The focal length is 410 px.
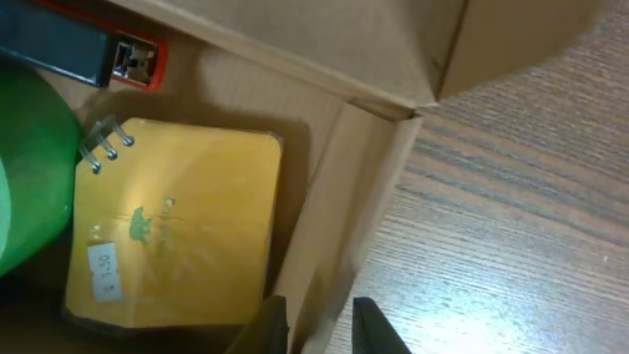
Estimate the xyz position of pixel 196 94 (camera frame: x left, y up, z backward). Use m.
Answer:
(0.049, 0.034, -0.167)

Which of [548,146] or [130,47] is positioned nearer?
[130,47]

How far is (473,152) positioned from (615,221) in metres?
0.08

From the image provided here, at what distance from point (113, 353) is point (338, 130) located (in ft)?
0.42

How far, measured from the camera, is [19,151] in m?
0.13

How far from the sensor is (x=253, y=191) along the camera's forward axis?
163 millimetres

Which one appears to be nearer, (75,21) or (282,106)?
(75,21)

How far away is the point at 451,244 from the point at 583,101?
0.09 m

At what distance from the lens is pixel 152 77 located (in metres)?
0.15

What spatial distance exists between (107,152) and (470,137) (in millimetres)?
150

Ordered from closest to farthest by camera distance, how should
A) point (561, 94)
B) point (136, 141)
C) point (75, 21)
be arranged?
point (75, 21) → point (136, 141) → point (561, 94)

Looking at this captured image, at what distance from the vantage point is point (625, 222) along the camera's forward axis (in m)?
0.19

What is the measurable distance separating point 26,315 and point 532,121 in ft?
0.75

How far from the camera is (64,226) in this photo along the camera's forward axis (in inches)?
6.41

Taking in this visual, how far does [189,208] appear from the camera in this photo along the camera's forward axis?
159 mm

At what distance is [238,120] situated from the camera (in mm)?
171

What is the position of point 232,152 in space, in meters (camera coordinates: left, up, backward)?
(0.032, 0.010, -0.160)

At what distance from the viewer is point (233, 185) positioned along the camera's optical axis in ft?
0.53

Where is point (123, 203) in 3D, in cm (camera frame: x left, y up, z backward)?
(7.3, -1.0, -15.5)

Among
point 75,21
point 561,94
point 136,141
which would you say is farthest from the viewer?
point 561,94

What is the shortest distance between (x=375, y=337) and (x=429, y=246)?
125mm

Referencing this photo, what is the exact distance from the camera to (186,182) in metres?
0.16
